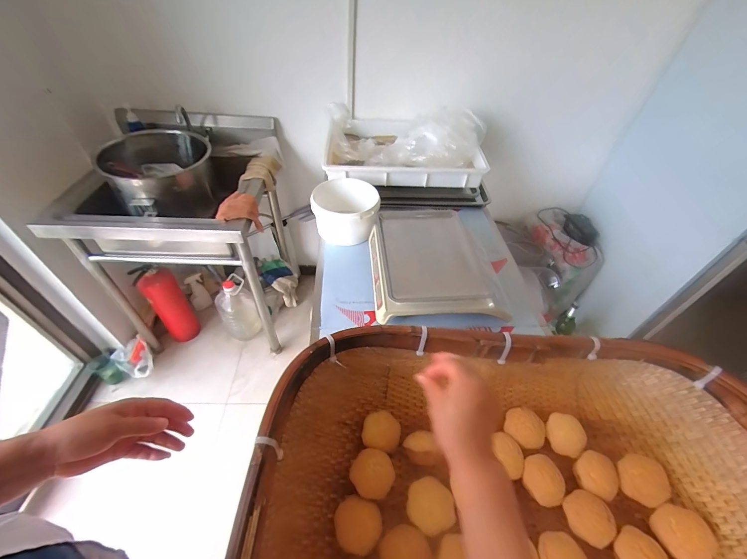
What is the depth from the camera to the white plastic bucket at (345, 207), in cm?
109.5
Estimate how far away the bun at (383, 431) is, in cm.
59.0
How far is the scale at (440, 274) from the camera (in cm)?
88.0
